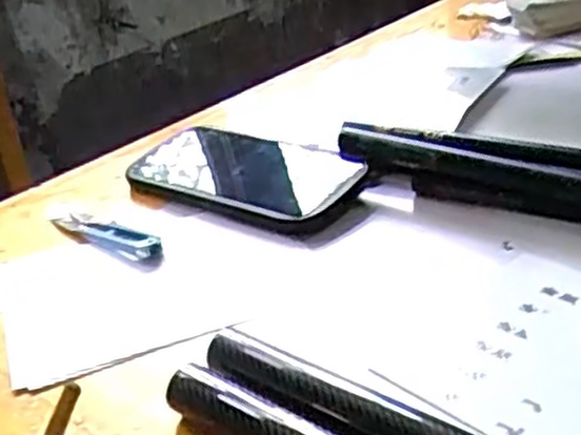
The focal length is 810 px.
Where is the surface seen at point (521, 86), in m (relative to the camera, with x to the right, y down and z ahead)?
(0.185, -0.105, 0.648)

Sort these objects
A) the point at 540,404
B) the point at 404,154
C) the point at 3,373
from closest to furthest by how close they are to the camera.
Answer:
the point at 540,404 → the point at 3,373 → the point at 404,154

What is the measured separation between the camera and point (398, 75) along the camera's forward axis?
2.462ft

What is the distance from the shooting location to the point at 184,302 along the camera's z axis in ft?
1.423

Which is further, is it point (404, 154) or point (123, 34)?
point (123, 34)

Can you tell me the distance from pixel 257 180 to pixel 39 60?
1.232 m

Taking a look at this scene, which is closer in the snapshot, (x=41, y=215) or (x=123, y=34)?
(x=41, y=215)

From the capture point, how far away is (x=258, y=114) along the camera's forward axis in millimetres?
719

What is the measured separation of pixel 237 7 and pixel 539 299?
1.594 metres

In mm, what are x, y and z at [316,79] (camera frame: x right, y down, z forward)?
(23, -125, 735)

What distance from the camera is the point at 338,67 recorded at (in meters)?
0.737

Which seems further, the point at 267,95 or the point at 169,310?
the point at 267,95

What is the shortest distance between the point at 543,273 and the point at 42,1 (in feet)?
4.520

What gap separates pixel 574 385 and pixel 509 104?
0.329 metres

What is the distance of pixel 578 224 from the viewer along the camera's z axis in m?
0.459

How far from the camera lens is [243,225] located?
1.610 feet

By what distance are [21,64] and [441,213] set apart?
4.314ft

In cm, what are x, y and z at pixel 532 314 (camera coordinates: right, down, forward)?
(11.7, 4.7, 39.2)

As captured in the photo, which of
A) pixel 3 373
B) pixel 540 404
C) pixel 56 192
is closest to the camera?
pixel 540 404

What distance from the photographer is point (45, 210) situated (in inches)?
21.71

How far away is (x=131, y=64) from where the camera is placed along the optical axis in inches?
69.04

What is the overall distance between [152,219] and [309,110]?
25.8cm

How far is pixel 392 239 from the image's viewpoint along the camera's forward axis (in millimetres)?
475
